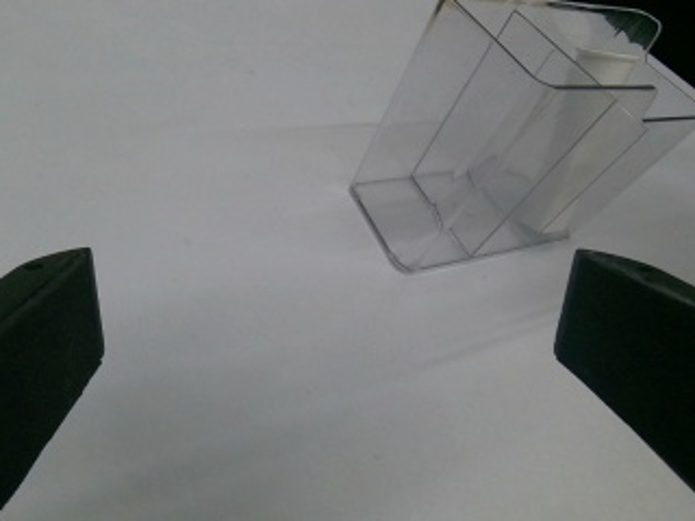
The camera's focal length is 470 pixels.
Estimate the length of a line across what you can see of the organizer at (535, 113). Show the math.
True size ≈ 16.1 cm
Edge pixels: (355, 199), (657, 36)
Size in pixels = sqrt((657 - 355)^2 + (199 - 36)^2) = 343 px
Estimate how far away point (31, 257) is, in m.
0.175
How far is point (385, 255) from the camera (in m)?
0.225
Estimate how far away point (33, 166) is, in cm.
20.1
